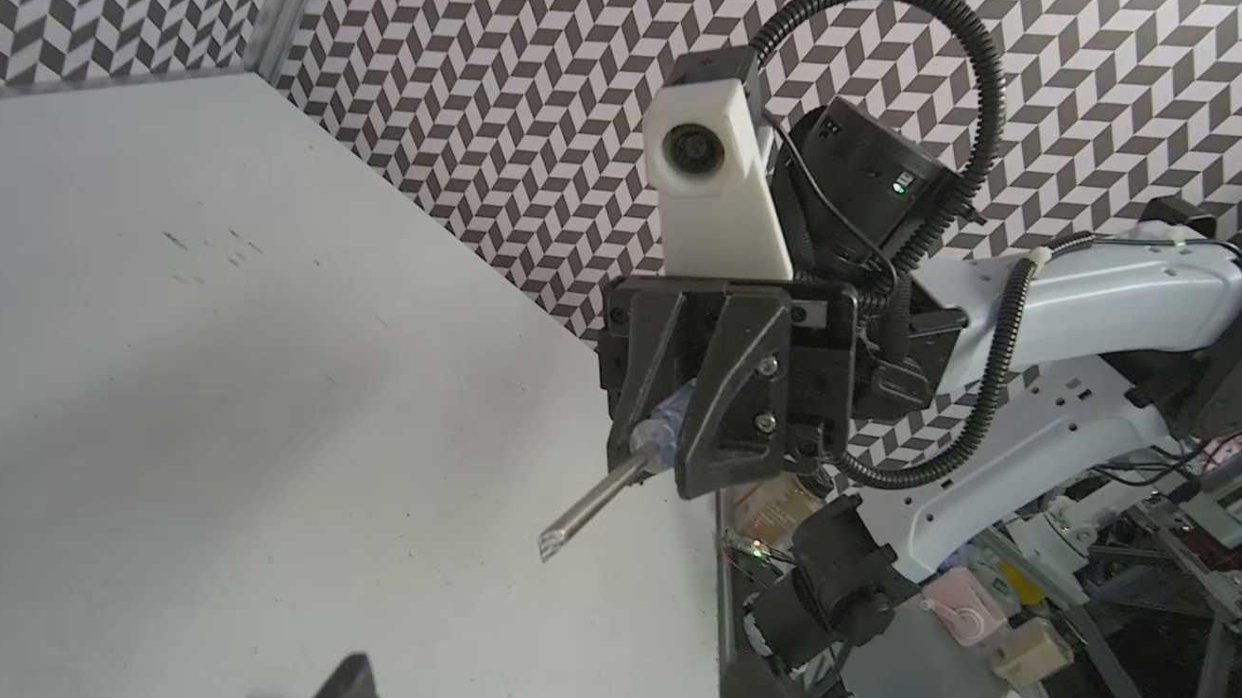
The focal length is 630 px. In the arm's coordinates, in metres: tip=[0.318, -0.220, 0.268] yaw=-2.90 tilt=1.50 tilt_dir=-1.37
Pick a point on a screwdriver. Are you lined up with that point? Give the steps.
Screwdriver: at (655, 432)
Spot straight below the gripper: below the picture
Gap right in the picture ≈ 0.054 m
Gap up in the picture ≈ 0.104 m
Picture right, in the arm's axes = (cos(yaw), sin(yaw)) = (cos(-2.90), sin(-2.90)) = (-0.971, -0.239)
Picture up, in the arm's axes = (-sin(yaw), cos(yaw)) = (0.239, -0.971)
Move = gap right × picture right + gap up × picture up = 0.054 × (-0.971, -0.239) + 0.104 × (0.239, -0.971) = (-0.028, -0.114) m
Target = tip + move = (0.318, -0.220) + (-0.028, -0.114) = (0.290, -0.334) m
Length of the move = √((-0.028)² + (-0.114)²) = 0.117 m
Lined up (within 0.02 m)? 0.117 ≥ 0.02, so no
